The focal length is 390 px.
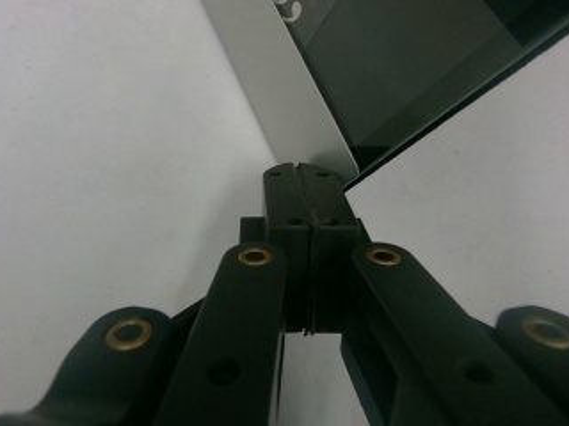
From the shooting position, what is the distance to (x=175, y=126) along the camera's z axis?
0.376 feet

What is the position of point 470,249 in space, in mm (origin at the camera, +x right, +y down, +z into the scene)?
(58, 11, 123)

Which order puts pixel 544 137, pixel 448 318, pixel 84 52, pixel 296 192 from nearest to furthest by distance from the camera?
1. pixel 448 318
2. pixel 296 192
3. pixel 84 52
4. pixel 544 137

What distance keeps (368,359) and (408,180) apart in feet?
0.229

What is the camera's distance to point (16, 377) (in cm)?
9.1

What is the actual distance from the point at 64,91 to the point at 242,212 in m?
0.064

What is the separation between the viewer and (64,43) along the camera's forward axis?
11.5 cm

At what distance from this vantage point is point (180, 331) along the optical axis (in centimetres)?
6.2

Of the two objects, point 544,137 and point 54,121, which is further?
point 544,137

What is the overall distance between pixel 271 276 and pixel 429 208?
0.075 metres

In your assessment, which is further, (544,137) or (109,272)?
(544,137)

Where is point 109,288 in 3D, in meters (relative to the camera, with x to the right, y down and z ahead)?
(-0.046, 0.020, 0.100)

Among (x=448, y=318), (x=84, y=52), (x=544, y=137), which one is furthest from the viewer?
(x=544, y=137)

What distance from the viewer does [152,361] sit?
52mm

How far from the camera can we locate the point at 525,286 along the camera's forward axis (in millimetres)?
124

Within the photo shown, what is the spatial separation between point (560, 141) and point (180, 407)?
0.509 ft

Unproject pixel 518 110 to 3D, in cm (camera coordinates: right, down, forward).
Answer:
(8.4, -3.7, 14.1)

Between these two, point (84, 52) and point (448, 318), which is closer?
point (448, 318)

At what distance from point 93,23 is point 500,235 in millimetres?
146

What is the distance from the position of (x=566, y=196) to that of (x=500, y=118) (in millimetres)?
35

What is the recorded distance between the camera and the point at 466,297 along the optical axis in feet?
0.390

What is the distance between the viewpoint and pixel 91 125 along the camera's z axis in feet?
0.361

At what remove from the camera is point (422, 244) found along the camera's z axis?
0.121 metres
